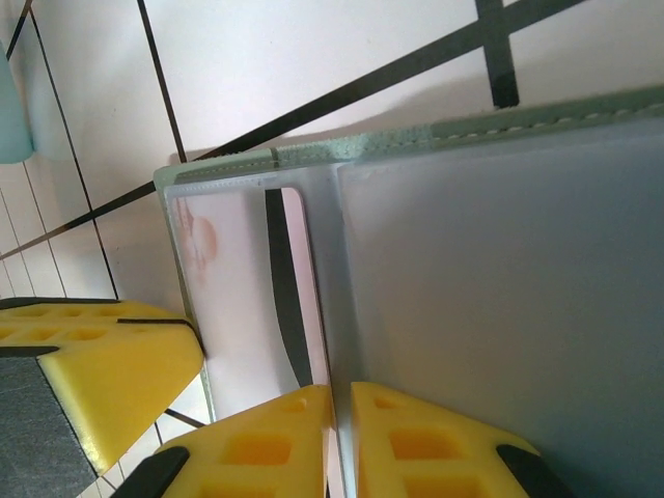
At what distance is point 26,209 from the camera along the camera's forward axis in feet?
0.949

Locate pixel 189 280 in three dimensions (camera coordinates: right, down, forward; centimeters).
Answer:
(-4.3, 0.8, 12.3)

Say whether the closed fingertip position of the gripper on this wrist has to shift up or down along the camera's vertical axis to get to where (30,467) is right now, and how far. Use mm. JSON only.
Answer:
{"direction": "down", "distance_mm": 19}

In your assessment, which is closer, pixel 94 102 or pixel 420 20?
pixel 420 20

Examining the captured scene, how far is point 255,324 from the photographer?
10.5cm

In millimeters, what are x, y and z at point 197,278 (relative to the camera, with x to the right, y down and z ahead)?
(-39, 7, 119)

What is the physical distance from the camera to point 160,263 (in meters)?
0.160

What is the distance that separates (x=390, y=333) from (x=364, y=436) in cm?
1.9

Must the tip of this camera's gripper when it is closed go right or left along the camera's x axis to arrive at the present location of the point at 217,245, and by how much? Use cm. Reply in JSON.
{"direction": "left", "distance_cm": 3.2}

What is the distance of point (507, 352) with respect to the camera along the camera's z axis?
2.47 inches

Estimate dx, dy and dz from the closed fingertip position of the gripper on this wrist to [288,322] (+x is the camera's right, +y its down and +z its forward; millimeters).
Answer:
(-12, -19, 2)

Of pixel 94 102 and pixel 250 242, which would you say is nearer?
pixel 250 242

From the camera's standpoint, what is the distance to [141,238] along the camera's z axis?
16.7cm

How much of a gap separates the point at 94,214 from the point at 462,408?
0.192 metres

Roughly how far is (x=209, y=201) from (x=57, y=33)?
13.8 cm

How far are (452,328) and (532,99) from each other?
0.037m

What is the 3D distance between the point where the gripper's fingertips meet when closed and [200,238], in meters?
0.057

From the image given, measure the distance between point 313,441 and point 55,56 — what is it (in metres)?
0.204

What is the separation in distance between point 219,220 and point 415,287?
0.055 metres

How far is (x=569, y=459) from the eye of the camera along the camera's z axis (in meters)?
0.061

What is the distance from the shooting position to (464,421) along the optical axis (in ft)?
0.230

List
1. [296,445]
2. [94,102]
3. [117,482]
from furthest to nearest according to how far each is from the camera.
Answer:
[117,482] > [94,102] > [296,445]

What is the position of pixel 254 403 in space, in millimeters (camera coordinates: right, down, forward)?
(-22, 43, 118)

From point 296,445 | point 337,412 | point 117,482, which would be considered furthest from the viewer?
point 117,482

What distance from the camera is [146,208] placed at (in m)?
0.157

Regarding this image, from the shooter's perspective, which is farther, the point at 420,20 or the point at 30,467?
the point at 30,467

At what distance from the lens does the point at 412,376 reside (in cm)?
7.7
